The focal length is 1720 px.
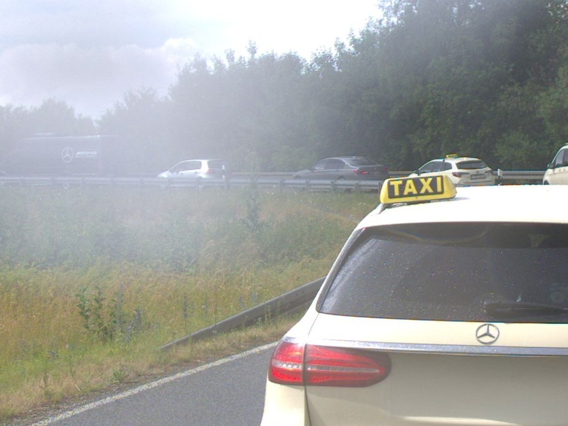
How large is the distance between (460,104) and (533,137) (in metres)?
3.68

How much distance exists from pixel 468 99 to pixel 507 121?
1.96 m

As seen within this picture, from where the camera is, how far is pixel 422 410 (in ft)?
18.0

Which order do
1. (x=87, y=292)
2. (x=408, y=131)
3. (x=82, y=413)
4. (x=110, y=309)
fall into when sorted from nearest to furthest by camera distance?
(x=82, y=413)
(x=110, y=309)
(x=87, y=292)
(x=408, y=131)

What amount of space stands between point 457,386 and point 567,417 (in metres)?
0.37

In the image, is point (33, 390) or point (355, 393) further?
point (33, 390)

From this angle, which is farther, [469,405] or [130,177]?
[130,177]

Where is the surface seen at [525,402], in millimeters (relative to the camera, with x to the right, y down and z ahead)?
(793, 619, 5648)

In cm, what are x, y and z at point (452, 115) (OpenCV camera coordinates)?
(726, -420, 7418)

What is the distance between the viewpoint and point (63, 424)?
10726 mm

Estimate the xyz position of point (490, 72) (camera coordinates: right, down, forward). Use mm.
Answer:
(8764, -5932, 73275)

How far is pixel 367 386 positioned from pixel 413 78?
71.9 metres

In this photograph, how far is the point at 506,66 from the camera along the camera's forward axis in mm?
77178

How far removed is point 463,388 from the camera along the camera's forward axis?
18.8 feet

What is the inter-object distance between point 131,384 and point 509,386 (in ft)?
23.8

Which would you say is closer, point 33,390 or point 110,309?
point 33,390

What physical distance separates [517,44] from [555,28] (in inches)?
76.3

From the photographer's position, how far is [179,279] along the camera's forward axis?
26.1 metres

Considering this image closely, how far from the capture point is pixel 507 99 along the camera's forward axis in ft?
257

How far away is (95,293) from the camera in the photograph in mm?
23085

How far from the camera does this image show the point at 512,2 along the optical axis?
7669 cm

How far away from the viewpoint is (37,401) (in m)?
11.7

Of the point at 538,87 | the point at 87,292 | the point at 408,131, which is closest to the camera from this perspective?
the point at 87,292
